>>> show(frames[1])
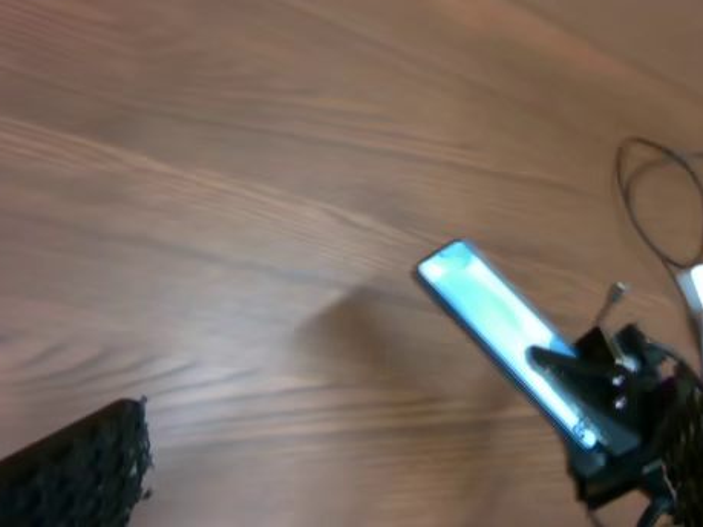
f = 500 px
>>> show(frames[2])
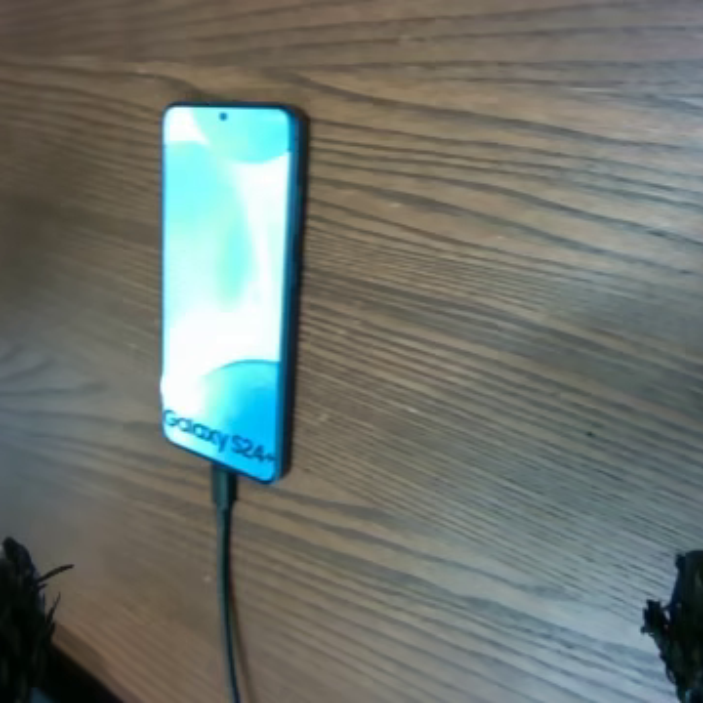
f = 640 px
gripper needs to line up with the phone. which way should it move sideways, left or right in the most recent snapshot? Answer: left
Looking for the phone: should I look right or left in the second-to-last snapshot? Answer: right
